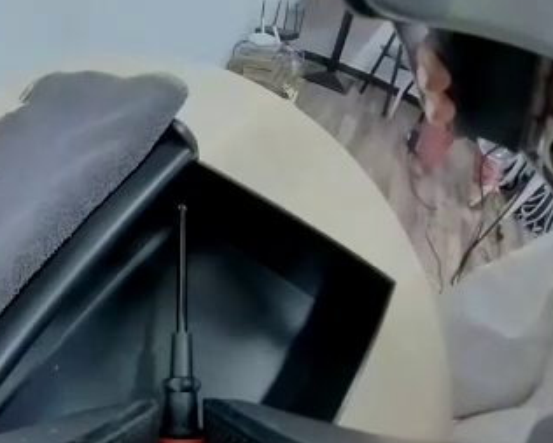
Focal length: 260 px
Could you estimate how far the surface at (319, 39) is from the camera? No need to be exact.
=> about 2.20 m
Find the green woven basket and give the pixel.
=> No green woven basket in view, so I can't say.
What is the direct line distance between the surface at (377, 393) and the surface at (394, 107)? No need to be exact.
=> about 2.37 m
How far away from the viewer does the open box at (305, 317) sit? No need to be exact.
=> about 0.17 m
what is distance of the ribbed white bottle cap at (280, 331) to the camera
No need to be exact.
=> I'd need a view that shows the ribbed white bottle cap, and this one doesn't.
